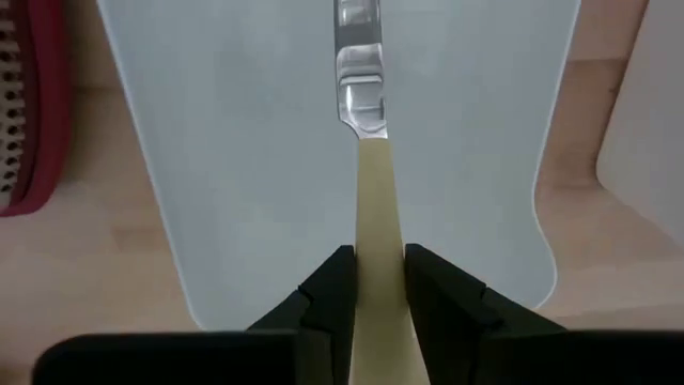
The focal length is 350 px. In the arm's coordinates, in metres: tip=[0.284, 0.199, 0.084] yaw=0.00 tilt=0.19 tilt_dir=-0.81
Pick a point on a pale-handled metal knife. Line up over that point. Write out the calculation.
Pale-handled metal knife: pixel (368, 162)
Going straight down, the gripper lands at: (376, 256)
Offset right in the picture ≈ -0.002 m
Offset up in the picture ≈ 0.029 m
Picture right, in the arm's axes = (cos(yaw), sin(yaw)) = (cos(0.00), sin(0.00)) = (1.000, 0.000)
Picture up, in the arm's axes = (-sin(yaw), cos(yaw)) = (0.000, 1.000)
Move = offset right × picture right + offset up × picture up = -0.002 × (1.000, 0.000) + 0.029 × (0.000, 1.000) = (-0.002, 0.029) m
New position = tip + move = (0.284, 0.199) + (-0.002, 0.029) = (0.282, 0.228) m
Distance to move = √((-0.002)² + 0.029²) = 0.029 m
Already lined up (within 0.02 m)? 0.029 ≥ 0.02, so no
